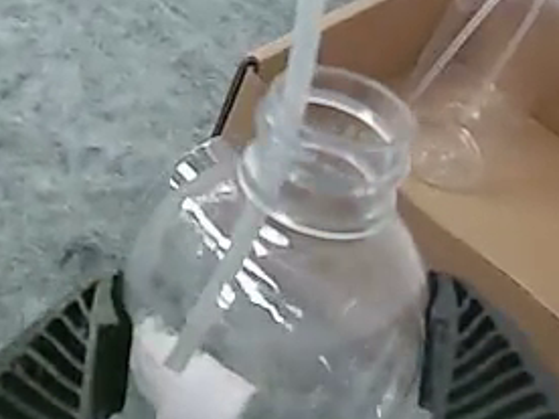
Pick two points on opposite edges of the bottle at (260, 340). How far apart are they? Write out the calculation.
Physical size ≈ 3.9 cm
Endpoints: (130, 317), (415, 368)
Size in pixels = sqrt((415 - 130)^2 + (368 - 317)^2) = 290 px
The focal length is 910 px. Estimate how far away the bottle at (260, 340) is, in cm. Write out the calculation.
Depth = focal length * physical size / size in pixels = 910 * 3.9 / 290 = 12.2 cm
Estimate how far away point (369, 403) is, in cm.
12.4
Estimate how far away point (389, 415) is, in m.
0.12
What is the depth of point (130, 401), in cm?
12.6
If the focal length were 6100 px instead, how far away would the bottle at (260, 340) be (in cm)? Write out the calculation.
Depth = focal length * physical size / size in pixels = 6100 * 3.9 / 290 = 82.0 cm
